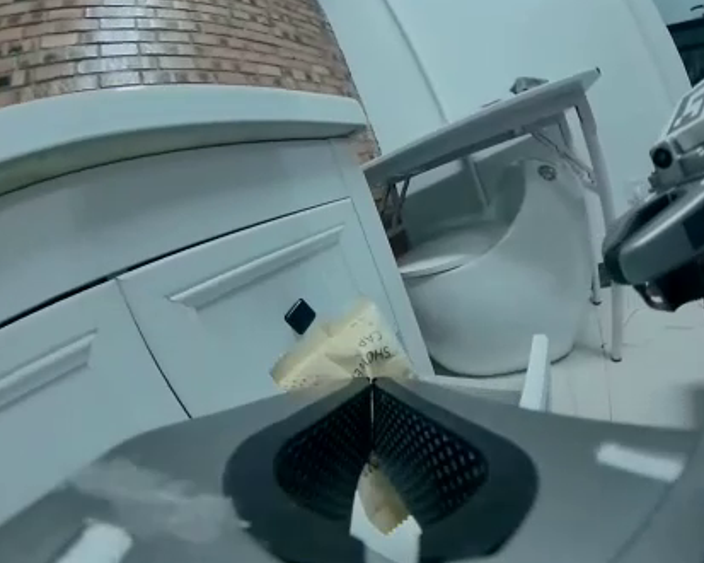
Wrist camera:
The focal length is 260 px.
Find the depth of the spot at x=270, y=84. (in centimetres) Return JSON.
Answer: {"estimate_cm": 76.1}
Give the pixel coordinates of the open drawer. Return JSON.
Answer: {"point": null}
